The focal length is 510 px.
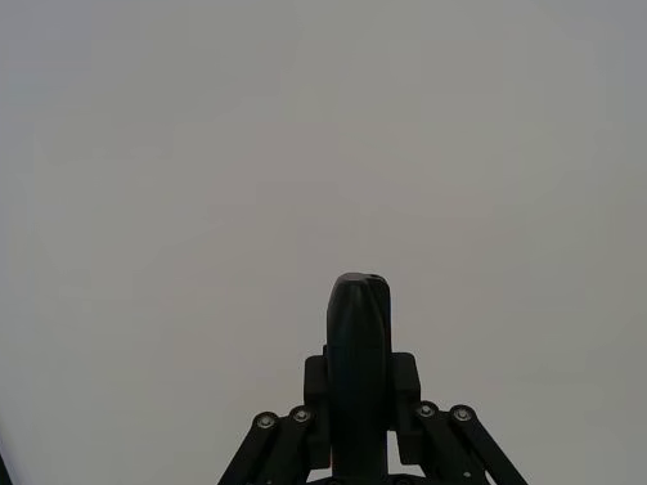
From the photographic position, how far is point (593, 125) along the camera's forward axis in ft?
1.459

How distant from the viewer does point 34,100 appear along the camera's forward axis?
51.1cm

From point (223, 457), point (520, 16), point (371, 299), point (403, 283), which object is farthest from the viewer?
point (223, 457)

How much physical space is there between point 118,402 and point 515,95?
0.542m

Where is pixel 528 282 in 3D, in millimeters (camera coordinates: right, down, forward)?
(198, 39, 481)

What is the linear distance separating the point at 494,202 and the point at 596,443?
0.270m

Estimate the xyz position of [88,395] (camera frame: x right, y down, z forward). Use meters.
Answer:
(-0.279, 0.182, 0.598)

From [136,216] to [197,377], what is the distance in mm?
191

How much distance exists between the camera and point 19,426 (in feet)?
2.037

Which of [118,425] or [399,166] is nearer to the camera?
[399,166]

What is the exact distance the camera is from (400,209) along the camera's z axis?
48.7 centimetres

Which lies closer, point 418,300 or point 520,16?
point 520,16

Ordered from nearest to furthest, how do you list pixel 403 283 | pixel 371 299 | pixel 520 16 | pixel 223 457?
pixel 371 299 < pixel 520 16 < pixel 403 283 < pixel 223 457

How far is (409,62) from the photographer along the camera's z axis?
0.455 metres

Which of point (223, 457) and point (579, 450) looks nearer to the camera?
point (579, 450)

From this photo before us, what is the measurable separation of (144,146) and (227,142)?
0.084 meters

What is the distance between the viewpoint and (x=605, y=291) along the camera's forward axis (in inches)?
18.44

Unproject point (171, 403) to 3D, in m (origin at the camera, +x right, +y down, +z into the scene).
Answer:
(-0.177, 0.188, 0.585)

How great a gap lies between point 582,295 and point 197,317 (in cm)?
39.4

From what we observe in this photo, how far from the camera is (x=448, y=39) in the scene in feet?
1.463

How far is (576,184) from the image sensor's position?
0.457 metres

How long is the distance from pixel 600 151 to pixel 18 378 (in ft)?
2.222

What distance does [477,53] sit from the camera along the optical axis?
44.5 cm
